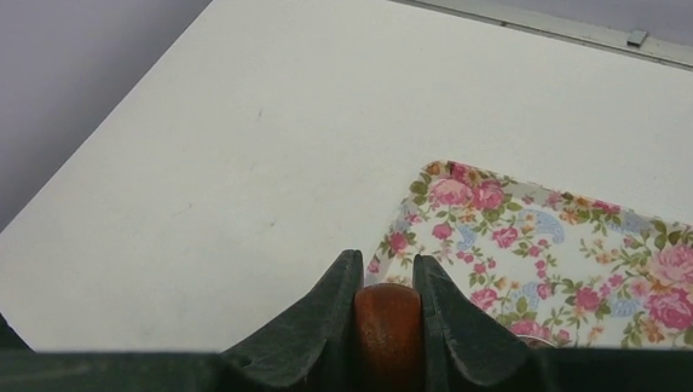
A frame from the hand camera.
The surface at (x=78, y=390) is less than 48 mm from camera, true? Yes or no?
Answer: Yes.
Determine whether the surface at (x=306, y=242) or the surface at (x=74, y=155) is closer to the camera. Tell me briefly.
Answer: the surface at (x=306, y=242)
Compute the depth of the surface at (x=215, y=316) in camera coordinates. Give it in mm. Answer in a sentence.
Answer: I'd say 450 mm.
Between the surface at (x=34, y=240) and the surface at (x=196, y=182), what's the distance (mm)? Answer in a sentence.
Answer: It comes to 185 mm.
